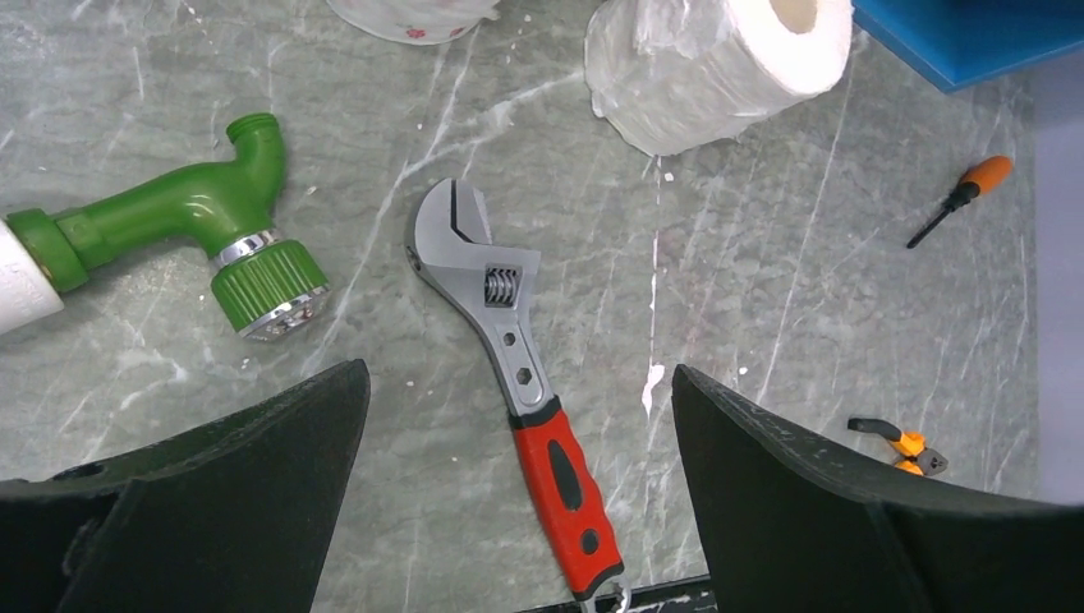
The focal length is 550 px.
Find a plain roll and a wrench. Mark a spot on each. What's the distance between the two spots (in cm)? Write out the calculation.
Plain roll: at (702, 64), depth: about 26.1 cm
Wrench: at (480, 273), depth: about 27.0 cm
Offset in the image plane: about 14.6 cm
Depth offset = 27.0 - 26.1 = 0.9 cm
Straight-line distance = sqrt(offset in the image plane^2 + depth offset^2) = sqrt(14.6^2 + 0.9^2) = 14.6 cm
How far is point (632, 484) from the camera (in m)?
0.330
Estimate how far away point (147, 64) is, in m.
0.217
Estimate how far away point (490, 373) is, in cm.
28.6
